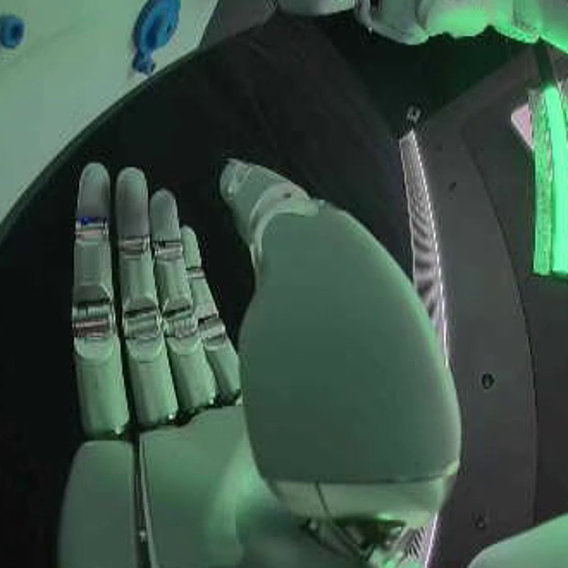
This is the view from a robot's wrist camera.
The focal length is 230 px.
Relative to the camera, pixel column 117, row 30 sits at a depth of 12 centimeters.
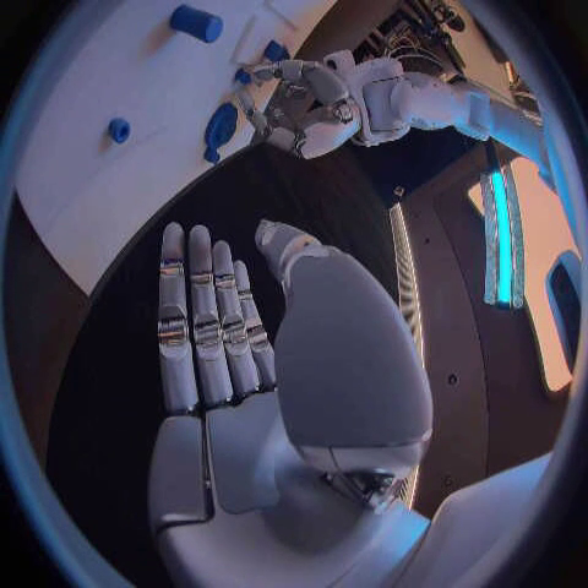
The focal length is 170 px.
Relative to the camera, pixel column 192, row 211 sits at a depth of 24 centimeters.
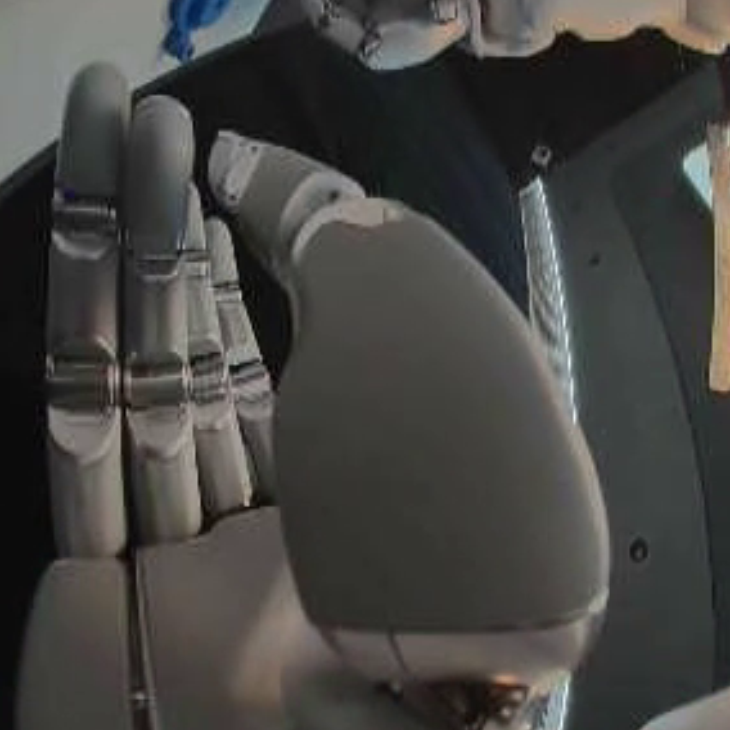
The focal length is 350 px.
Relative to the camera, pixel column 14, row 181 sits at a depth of 13 centimeters.
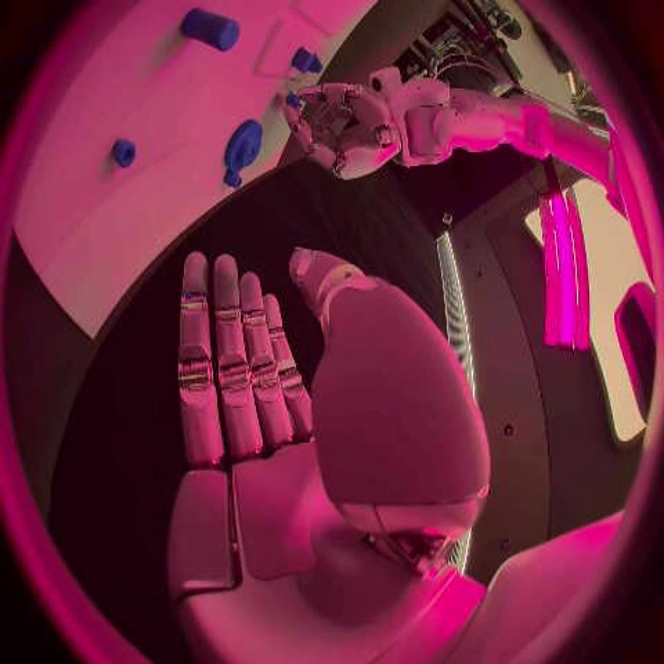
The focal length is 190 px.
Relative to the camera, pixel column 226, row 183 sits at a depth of 21 centimeters.
